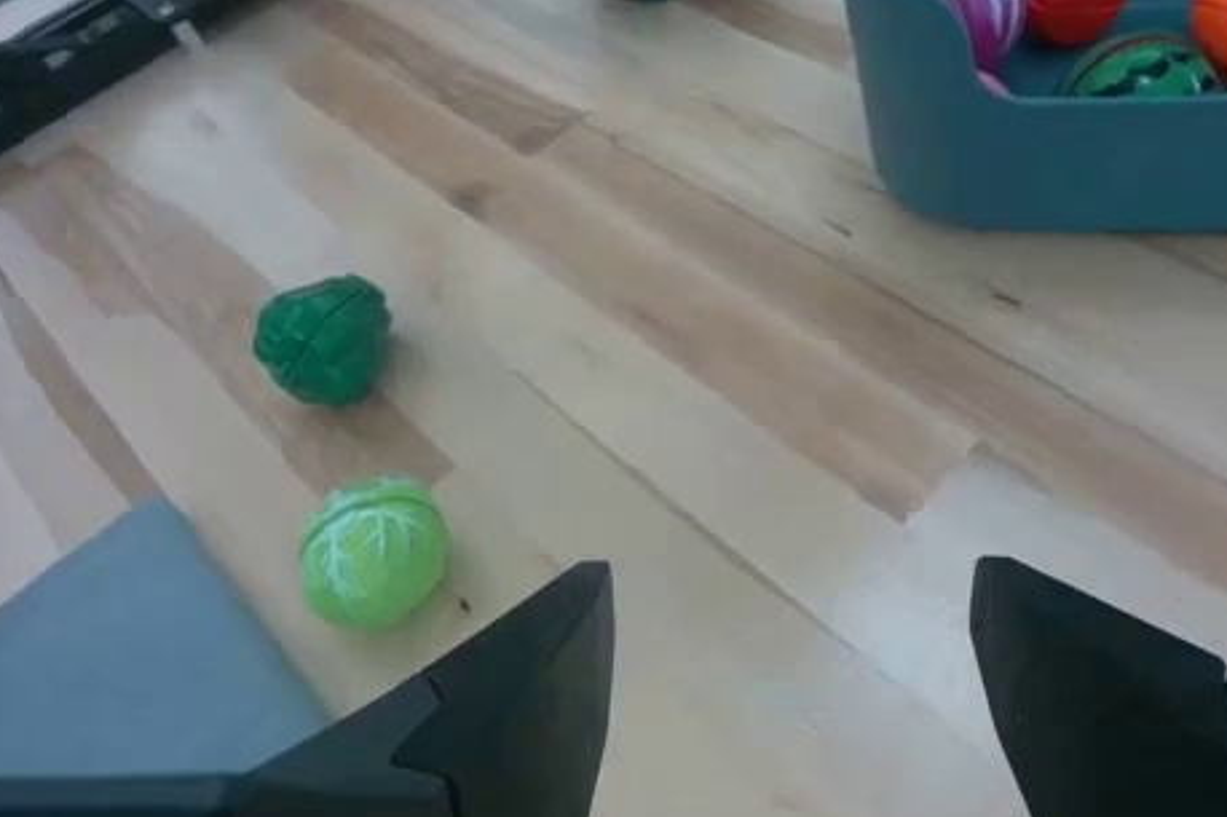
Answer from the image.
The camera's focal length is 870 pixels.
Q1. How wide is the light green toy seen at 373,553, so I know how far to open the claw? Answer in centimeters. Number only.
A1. 4.5

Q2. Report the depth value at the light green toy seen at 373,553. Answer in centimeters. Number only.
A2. 27.8

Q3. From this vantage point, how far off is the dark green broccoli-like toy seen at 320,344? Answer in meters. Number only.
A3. 0.335

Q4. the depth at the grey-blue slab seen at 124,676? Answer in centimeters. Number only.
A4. 29.6

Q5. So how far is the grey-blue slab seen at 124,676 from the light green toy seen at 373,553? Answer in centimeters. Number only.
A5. 10.6

